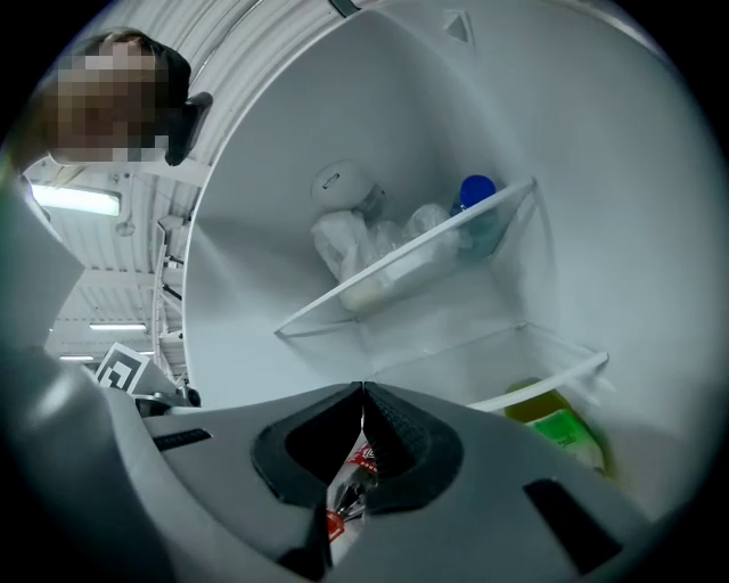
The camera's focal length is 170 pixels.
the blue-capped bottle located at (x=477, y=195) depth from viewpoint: 16.5 cm
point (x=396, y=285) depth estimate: 29.4 cm
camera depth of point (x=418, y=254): 22.9 cm
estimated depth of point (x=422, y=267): 24.5 cm
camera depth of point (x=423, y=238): 15.7 cm
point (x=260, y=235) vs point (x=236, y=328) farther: Point (x=260, y=235)
